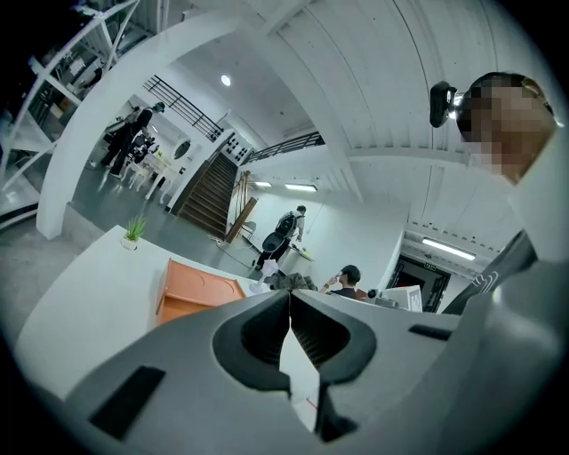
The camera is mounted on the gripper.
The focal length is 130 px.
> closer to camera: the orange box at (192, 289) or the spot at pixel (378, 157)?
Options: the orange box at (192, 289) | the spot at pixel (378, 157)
the orange box at (192, 289)
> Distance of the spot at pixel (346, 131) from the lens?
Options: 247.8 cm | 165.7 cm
165.7 cm
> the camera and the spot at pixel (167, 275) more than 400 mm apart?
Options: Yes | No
No
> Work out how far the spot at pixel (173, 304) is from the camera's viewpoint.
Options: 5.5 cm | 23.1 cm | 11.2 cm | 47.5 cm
23.1 cm
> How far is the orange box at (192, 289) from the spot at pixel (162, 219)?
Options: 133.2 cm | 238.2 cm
238.2 cm
